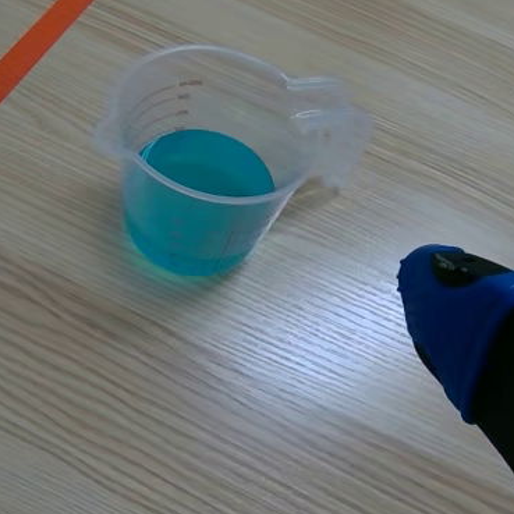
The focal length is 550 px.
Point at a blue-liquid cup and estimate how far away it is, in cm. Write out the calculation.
Location: (208, 163)
Endpoints: (124, 211), (298, 79)
Span in pixels = √((298 − 124)² + (211 − 79)²) = 218 px
Physical span ≈ 10.6 cm
Depth = focal length × physical span ÷ span in pixels = 550 × 10.6 ÷ 218 = 26.7 cm
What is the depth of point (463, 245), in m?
0.336
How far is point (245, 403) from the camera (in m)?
0.275
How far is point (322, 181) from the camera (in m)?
0.335
